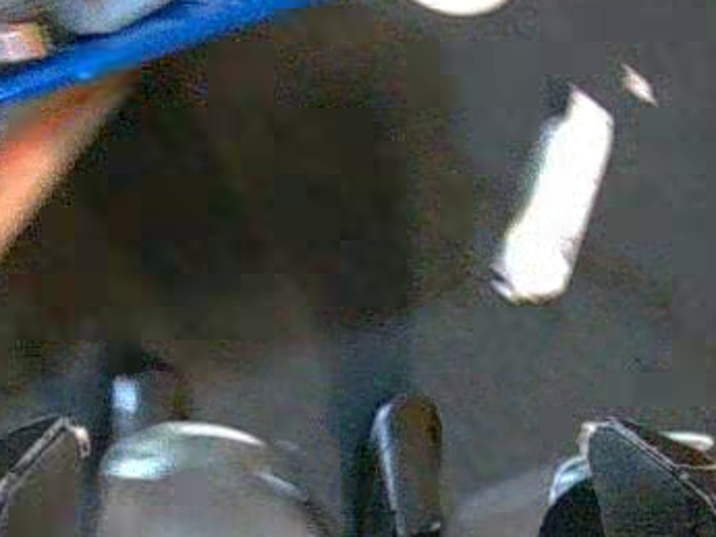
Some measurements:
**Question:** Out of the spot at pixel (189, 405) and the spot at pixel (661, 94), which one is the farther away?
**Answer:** the spot at pixel (661, 94)

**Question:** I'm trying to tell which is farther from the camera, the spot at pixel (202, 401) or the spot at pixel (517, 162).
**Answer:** the spot at pixel (517, 162)

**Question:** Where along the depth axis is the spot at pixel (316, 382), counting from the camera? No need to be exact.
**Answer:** 69 cm

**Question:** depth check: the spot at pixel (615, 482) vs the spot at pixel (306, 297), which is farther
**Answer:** the spot at pixel (306, 297)

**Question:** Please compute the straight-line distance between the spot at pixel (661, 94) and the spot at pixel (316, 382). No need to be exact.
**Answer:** 43 cm

